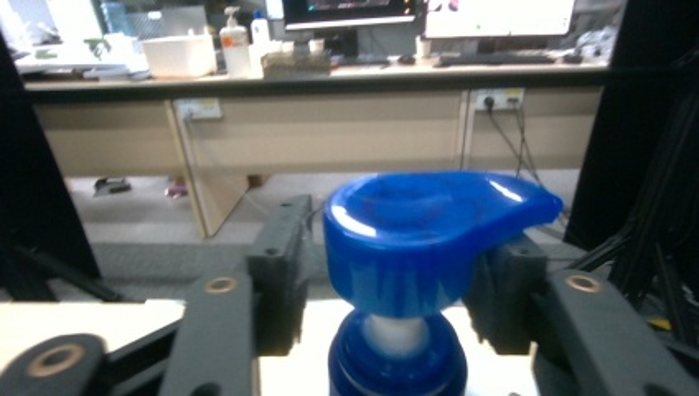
In this image, the depth of the spot at pixel (302, 152) is roughly 1.53 m.
In this image, the depth of the spot at pixel (342, 61) is roughly 1.60 m.
In this image, the depth of the spot at pixel (551, 177) is roughly 1.64 m.
In this image, the depth of the spot at pixel (134, 70) is roughly 1.46 m.
In this image, the depth of the spot at pixel (673, 202) is roughly 0.98 m.
